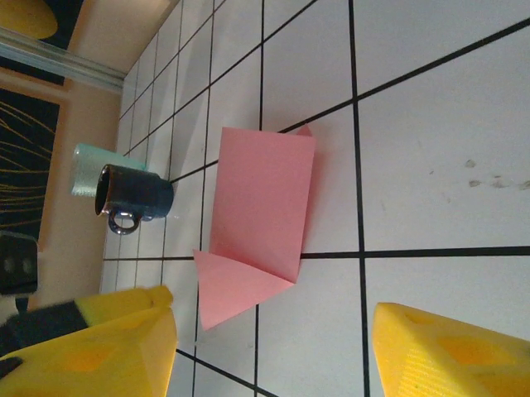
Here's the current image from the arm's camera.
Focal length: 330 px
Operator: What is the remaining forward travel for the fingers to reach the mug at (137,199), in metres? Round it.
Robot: 0.28 m.
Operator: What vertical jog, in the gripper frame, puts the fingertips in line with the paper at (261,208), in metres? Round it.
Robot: Down by 0.04 m.
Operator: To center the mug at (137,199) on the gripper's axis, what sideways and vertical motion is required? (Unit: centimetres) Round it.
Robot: Left by 15 cm / down by 10 cm.
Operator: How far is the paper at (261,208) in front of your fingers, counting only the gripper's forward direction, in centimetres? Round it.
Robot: 16 cm.
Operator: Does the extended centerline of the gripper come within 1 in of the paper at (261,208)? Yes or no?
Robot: No.
